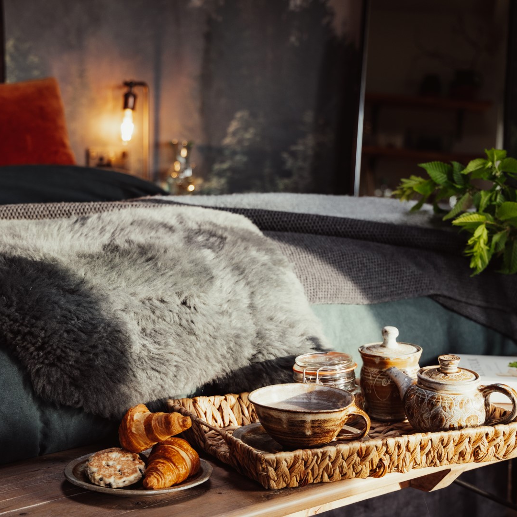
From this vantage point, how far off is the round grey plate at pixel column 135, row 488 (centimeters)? 133.0
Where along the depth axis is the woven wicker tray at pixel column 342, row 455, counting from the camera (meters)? 1.370
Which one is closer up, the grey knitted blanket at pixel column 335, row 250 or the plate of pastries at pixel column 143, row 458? plate of pastries
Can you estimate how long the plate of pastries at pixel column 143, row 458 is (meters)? 0.161
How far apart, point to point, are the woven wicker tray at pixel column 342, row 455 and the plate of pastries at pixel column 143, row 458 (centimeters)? 25.2
